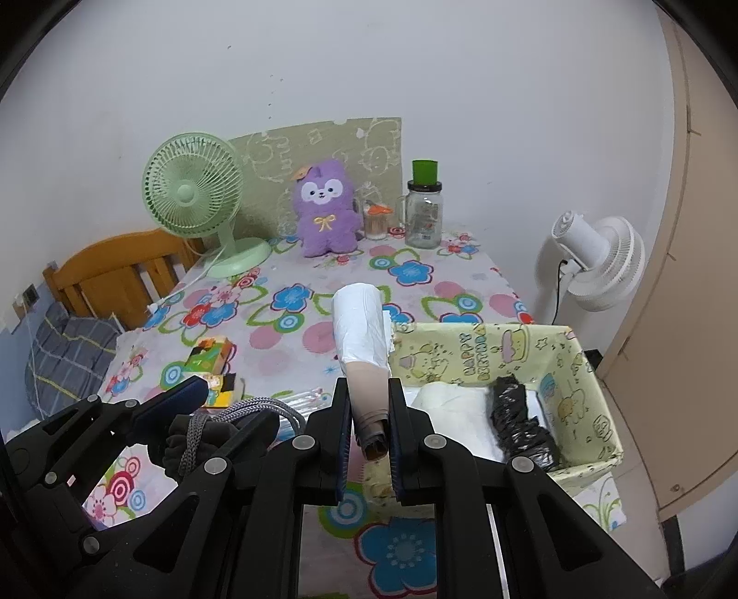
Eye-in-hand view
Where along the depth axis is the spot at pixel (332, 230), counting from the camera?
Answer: 22.1 inches
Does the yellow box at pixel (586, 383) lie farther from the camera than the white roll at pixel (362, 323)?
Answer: Yes
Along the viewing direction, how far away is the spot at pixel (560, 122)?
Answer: 19.4 inches
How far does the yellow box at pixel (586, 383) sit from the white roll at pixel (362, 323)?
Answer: 8.3 inches
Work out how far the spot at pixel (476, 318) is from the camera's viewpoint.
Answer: 15.9 inches
